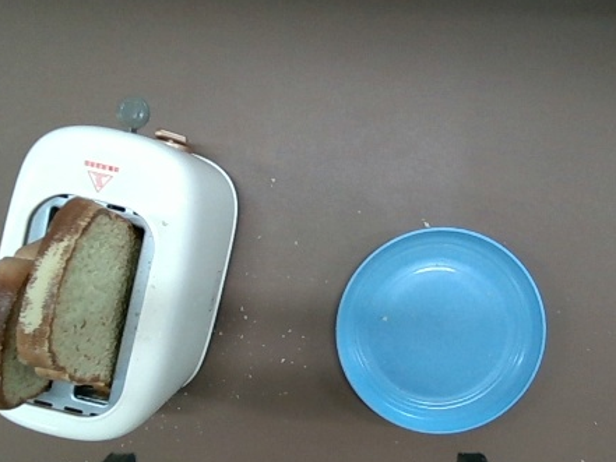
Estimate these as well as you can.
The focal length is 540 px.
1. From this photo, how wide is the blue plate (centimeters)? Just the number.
19.8
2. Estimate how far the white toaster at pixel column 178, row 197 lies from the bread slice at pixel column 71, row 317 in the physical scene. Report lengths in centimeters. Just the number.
10.6
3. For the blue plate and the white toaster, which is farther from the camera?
blue plate
